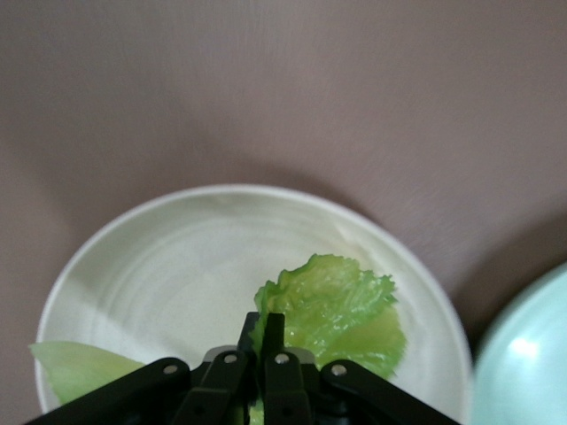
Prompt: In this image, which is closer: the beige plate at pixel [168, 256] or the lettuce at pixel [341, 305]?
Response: The lettuce is the nearer one.

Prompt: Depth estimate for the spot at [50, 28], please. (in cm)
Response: I'd say 17.3 cm.

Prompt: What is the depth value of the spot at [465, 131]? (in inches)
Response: The spot at [465, 131] sits about 6.8 in away.

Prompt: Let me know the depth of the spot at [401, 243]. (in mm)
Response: I'd estimate 188 mm.

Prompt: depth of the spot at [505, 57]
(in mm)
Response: Approximately 165 mm.

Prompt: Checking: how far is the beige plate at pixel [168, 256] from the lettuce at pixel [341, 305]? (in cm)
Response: I get 9.4 cm.

